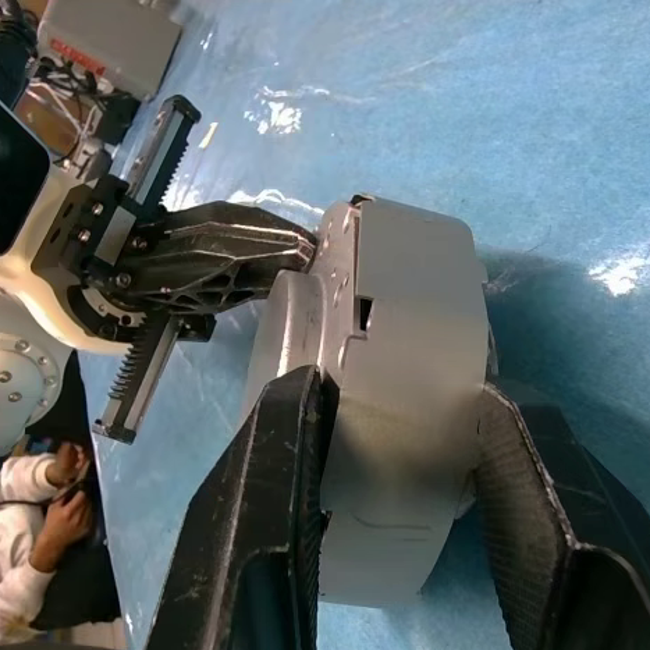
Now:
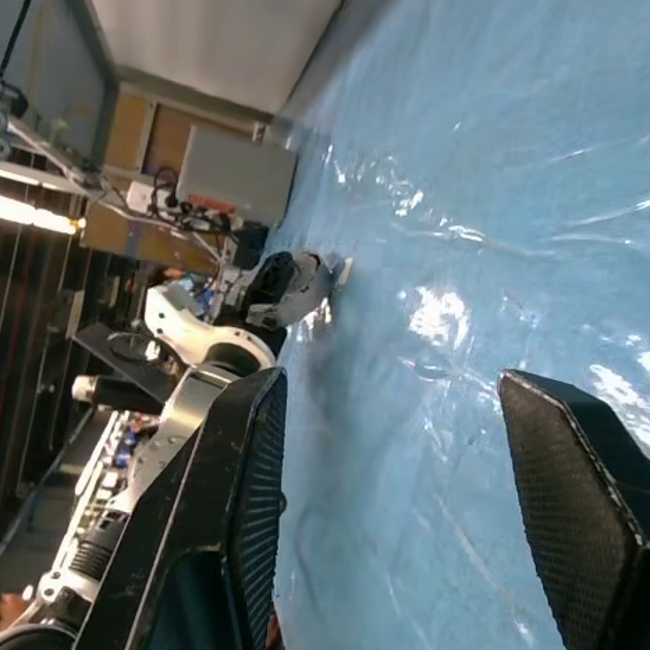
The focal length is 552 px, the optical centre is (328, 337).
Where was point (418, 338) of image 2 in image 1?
[260, 182]
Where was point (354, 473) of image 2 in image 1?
hidden
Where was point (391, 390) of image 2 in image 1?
hidden
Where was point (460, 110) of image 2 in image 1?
out of view
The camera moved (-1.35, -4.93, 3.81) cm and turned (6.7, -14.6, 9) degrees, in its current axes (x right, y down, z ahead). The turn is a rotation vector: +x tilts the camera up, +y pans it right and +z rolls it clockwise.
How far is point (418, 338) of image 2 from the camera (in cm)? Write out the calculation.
Same point in image 1: (260, 182)
Lens distortion: small
Without the rotation = (260, 182) rotated by (-6.7, 14.6, -9) degrees = (383, 251)
Disparity in y = 251 - 338 = -87 px
Pixels from centre = 251 - 337 = -86 px
Depth = (focal length · move down - pixels from centre · move ahead) / disparity = (552 · (-4.93) - (-86) · 3.81) / (-87) = (-2721.36 - (-327.66)) / (-87) = -2393.7 / (-87) = 27.5 cm
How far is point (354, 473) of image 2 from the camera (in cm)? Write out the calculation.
Same point in image 1: hidden, so can't triangulate
Depth ≈ 30.6 cm
